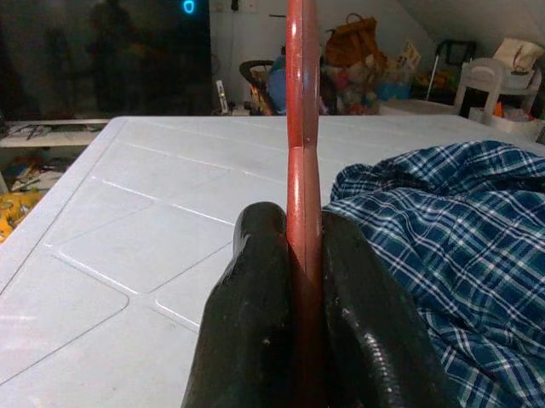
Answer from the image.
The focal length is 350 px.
> Report the depth value at pixel [184, 150].
(1) 39.5 inches
(2) 74.8 inches
(3) 141.9 inches
(4) 20.8 inches
4
> Report the depth value at pixel [427, 208].
(1) 5.8 inches
(2) 9.4 inches
(3) 3.6 inches
2
> Report the depth value at pixel [39, 315].
(1) 5.3 inches
(2) 8.8 inches
(3) 3.2 inches
2
> Report the depth value at pixel [191, 192].
(1) 15.6 inches
(2) 7.6 inches
1
